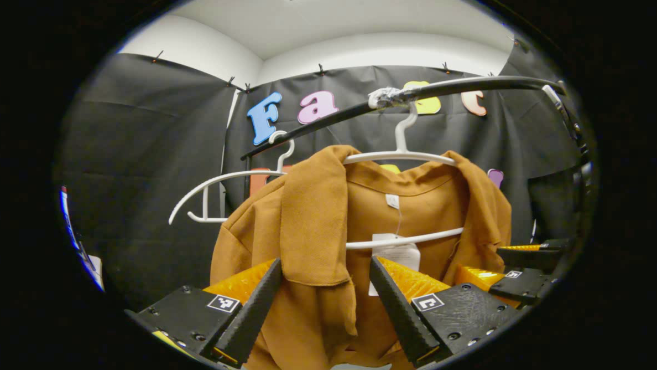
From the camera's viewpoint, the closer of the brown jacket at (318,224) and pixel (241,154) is the brown jacket at (318,224).
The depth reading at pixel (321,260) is 12 cm.
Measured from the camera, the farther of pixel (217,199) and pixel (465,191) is pixel (217,199).
